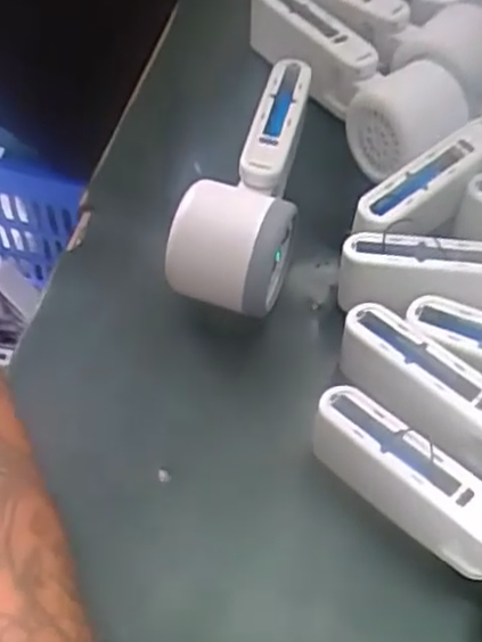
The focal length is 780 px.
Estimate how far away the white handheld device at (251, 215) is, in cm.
42.7
